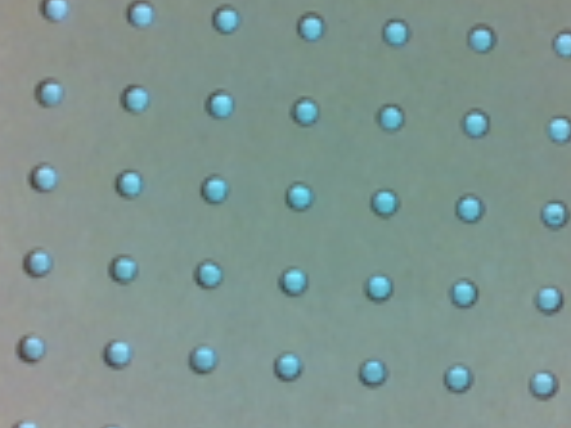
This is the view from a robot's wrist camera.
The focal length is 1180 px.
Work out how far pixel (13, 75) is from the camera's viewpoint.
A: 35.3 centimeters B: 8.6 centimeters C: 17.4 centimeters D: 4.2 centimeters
A
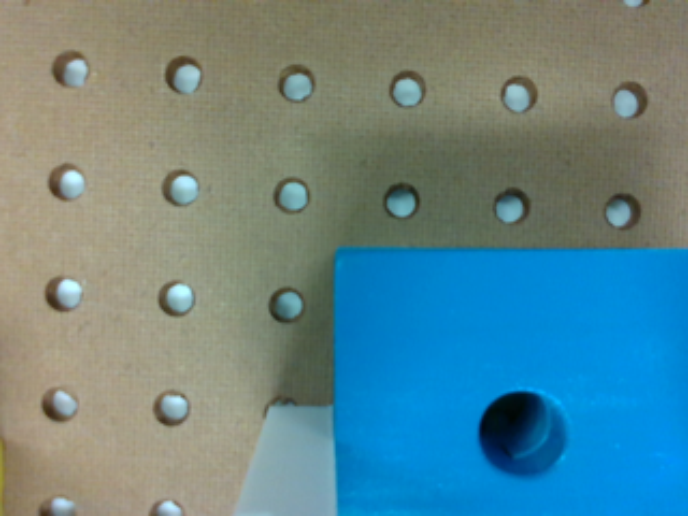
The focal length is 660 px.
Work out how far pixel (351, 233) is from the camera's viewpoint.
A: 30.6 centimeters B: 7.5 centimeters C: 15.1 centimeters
C
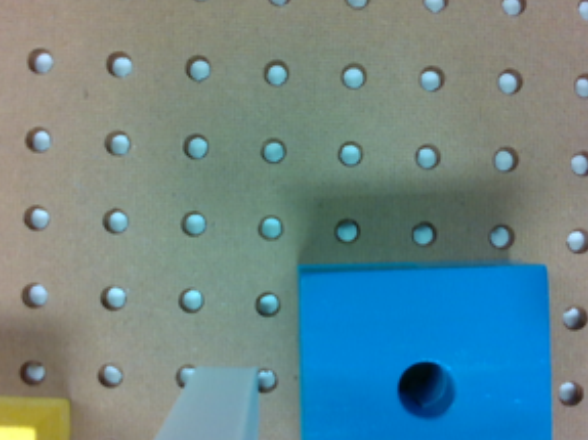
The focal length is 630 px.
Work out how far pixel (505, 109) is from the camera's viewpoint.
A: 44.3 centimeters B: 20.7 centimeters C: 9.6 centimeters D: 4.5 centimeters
B
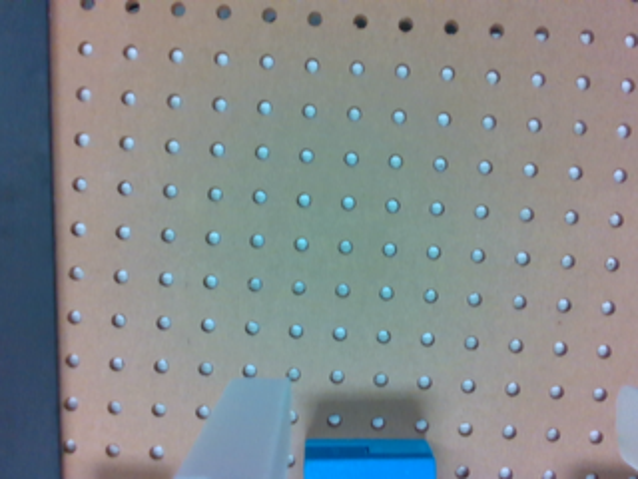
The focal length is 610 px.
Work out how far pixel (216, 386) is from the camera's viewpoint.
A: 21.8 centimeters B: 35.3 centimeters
B
